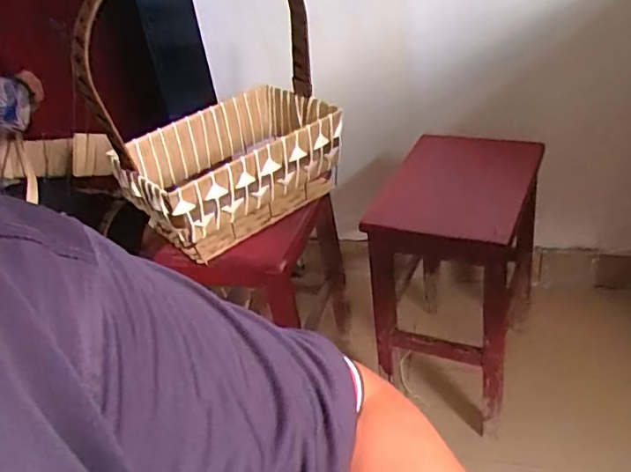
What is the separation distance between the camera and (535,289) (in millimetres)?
1477

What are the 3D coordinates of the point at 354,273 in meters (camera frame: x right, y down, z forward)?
(0.106, 0.101, 1.577)

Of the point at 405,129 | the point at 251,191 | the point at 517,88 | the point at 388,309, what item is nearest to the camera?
the point at 251,191

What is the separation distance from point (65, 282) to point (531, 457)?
1.131 metres

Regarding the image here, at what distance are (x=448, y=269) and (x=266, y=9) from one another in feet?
2.372

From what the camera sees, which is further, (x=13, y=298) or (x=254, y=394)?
(x=254, y=394)

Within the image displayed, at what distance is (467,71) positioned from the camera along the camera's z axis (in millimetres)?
1398

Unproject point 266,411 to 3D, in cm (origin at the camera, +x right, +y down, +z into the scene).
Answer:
(-2.2, 8.0, 26.6)

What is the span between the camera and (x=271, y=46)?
3.851 feet

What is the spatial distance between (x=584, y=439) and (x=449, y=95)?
845 millimetres

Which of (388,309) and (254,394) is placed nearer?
(254,394)

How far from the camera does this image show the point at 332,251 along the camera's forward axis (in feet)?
3.908

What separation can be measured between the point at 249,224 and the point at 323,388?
72.7cm

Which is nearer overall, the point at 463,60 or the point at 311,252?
the point at 311,252

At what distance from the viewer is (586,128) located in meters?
1.289

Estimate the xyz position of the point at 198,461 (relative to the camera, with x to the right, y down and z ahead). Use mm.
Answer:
(-48, 94, 242)

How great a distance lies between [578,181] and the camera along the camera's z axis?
4.484 ft

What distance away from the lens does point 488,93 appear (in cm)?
132.5

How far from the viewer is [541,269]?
4.832 feet

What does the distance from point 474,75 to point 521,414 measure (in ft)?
2.502

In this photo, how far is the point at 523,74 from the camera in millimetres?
1249

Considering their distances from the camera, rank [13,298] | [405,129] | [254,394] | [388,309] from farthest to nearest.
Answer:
[405,129]
[388,309]
[254,394]
[13,298]

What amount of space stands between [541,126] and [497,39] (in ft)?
0.737
